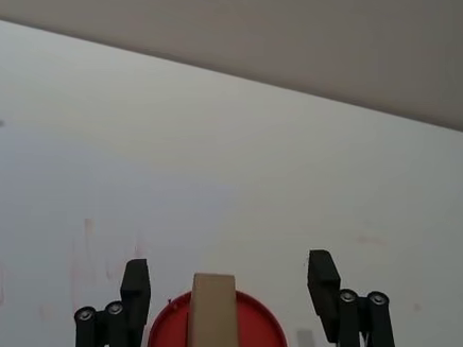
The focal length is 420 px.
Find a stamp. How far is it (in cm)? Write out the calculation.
Pixel: (213, 314)
Edge pixels: (189, 316), (237, 316)
Span in the image = 237 - 189 = 48 px
Physical span ~ 1.9 cm
Depth = focal length * physical span / span in the image = 420 * 1.9 / 48 = 16.6 cm
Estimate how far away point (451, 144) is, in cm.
37.4
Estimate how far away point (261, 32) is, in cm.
42.2
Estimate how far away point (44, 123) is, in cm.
34.2
